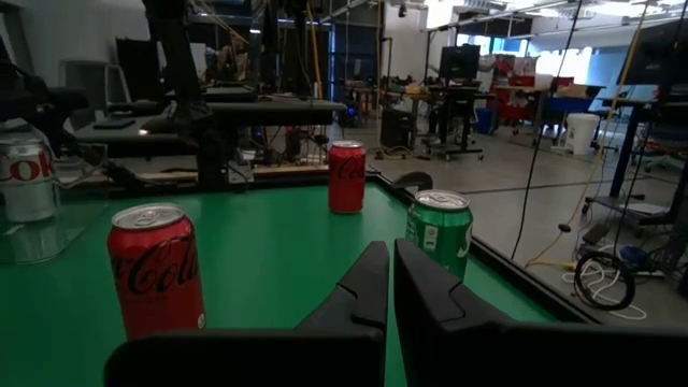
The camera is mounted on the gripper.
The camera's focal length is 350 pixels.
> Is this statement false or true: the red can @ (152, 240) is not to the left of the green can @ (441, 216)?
false
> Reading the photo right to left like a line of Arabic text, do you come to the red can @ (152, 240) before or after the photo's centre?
after
